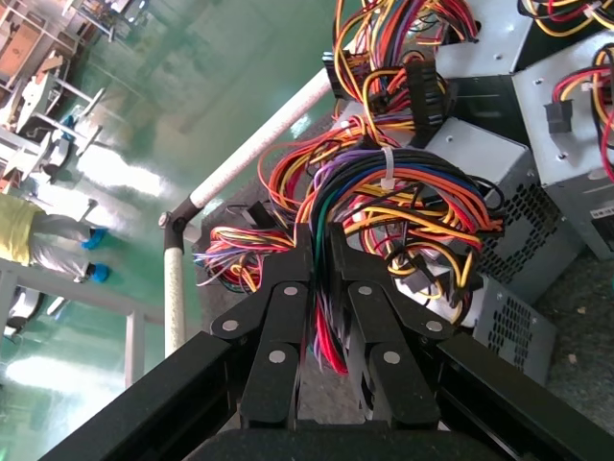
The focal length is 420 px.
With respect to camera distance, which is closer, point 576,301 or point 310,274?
point 310,274

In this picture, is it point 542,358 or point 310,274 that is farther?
point 542,358

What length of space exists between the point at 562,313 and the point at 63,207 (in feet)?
15.937

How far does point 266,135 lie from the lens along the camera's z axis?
597mm

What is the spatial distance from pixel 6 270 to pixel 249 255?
27.78 inches

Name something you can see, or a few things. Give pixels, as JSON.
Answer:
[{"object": "power supply", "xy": [510, 217]}]

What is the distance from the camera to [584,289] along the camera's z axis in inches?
13.01

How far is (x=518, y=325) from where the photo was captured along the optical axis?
0.301 m

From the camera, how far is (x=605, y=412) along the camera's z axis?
0.296 metres

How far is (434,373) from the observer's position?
10.5 centimetres

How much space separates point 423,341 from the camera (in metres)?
0.106

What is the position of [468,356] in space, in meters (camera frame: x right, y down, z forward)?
(0.038, 0.029, 0.097)

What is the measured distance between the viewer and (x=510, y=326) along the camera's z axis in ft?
0.970

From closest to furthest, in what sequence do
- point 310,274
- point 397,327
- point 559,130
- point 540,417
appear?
point 540,417 → point 397,327 → point 310,274 → point 559,130

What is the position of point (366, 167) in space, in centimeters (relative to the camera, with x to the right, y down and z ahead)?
(2.4, -2.6, 17.2)

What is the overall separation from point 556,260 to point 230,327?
0.996 ft

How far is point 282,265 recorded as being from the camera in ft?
0.455

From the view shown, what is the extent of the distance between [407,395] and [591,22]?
26.6cm
